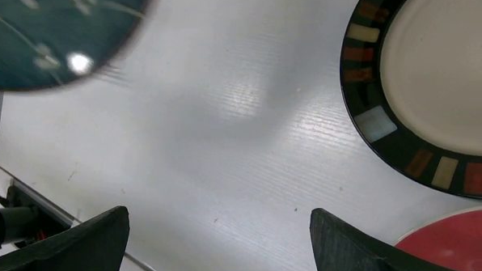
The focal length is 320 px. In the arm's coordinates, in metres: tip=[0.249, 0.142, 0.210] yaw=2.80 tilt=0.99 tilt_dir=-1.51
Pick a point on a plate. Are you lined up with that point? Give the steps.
Plate: pixel (411, 58)
Going straight down, the gripper lands at: (327, 193)
Error right in the picture ≈ 0.075 m
Error up in the picture ≈ 0.118 m
Picture right, in the arm's axes = (cos(yaw), sin(yaw)) = (cos(2.80), sin(2.80)) = (-0.942, 0.335)
Picture up, in the arm's axes = (-sin(yaw), cos(yaw)) = (-0.335, -0.942)
Move = error right × picture right + error up × picture up = 0.075 × (-0.942, 0.335) + 0.118 × (-0.335, -0.942) = (-0.110, -0.086) m
Target = tip + move = (0.249, 0.142) + (-0.110, -0.086) = (0.139, 0.056) m
Length of the move = √((-0.110)² + (-0.086)²) = 0.140 m
Lined up (within 0.02 m)? 0.140 ≥ 0.02, so no
